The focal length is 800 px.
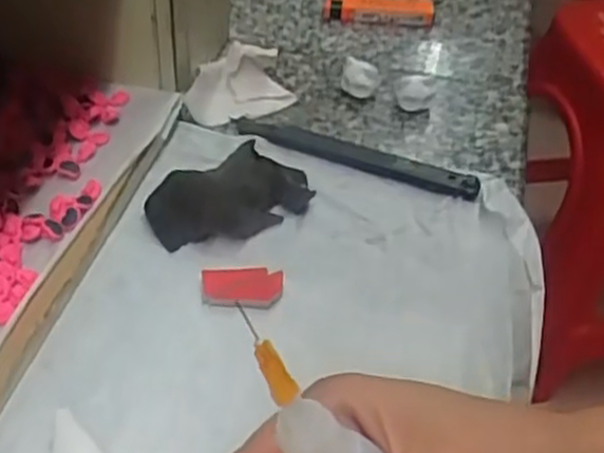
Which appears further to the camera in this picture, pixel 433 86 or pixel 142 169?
pixel 433 86

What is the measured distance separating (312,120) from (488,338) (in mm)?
185

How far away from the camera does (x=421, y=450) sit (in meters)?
0.203

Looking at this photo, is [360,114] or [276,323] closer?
[276,323]

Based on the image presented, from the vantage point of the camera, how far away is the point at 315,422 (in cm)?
18.5

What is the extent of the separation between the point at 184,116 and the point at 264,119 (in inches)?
1.95

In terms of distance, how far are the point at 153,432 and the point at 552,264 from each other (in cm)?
94.9

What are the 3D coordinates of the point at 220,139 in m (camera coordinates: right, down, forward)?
(-0.049, -0.051, 0.482)

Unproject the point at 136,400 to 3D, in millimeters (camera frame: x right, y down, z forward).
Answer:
(-72, 76, 338)

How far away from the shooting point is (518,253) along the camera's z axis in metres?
0.429

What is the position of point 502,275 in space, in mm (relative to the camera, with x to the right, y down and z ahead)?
(102, 26, 417)

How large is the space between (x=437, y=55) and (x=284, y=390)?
1.482ft

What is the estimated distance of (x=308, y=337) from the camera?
0.370 meters

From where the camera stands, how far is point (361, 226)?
43.2cm

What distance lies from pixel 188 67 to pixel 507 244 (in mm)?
212

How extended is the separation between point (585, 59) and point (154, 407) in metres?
1.104

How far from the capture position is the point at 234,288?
0.387 metres

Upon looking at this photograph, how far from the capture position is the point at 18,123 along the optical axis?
43.1 centimetres

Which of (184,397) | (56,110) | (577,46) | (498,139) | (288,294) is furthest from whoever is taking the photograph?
(577,46)

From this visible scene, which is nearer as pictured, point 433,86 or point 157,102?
point 157,102

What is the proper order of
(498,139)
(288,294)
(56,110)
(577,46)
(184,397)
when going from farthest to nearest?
(577,46) > (498,139) > (56,110) > (288,294) > (184,397)

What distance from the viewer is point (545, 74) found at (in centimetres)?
126.1

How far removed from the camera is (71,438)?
315mm
